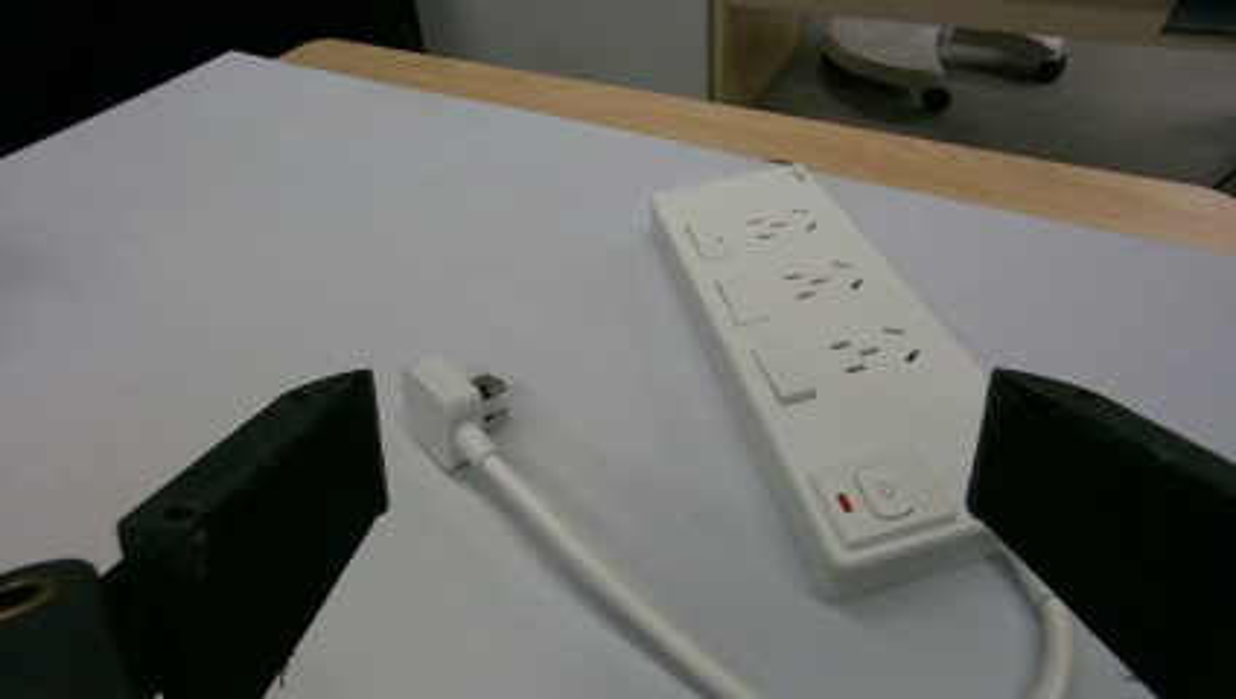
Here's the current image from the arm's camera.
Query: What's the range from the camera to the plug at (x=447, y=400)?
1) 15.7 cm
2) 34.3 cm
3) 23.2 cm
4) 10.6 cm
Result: 3
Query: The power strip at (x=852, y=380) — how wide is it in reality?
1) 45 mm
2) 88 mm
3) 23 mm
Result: 2
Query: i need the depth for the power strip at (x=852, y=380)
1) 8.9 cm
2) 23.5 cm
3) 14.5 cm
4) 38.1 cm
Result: 2
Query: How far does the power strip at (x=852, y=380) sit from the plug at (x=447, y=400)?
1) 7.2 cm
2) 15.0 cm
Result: 2
